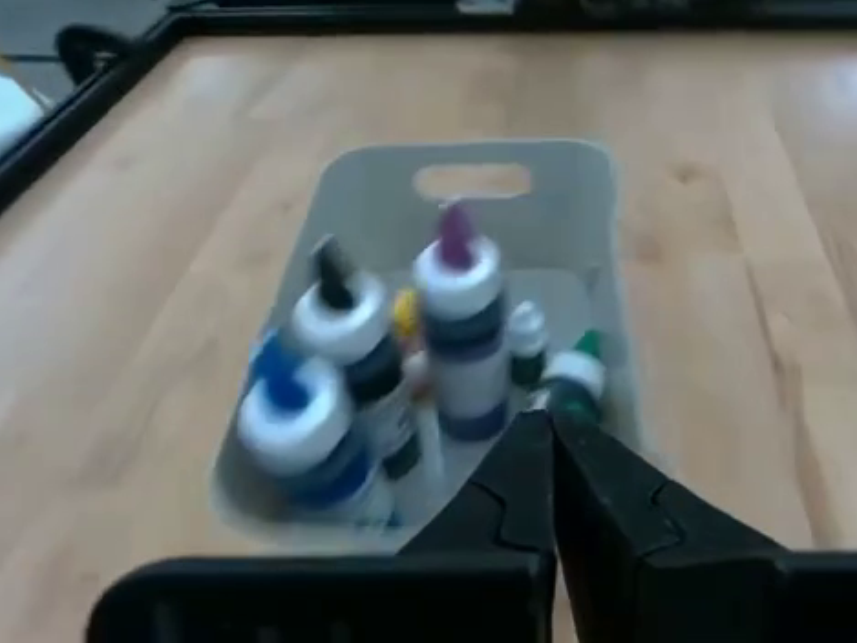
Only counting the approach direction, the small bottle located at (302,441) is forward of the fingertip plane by 4.8 centimetres.
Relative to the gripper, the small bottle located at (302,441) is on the left.
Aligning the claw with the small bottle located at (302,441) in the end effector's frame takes 6.2 centimetres to the left and 3.3 centimetres down.
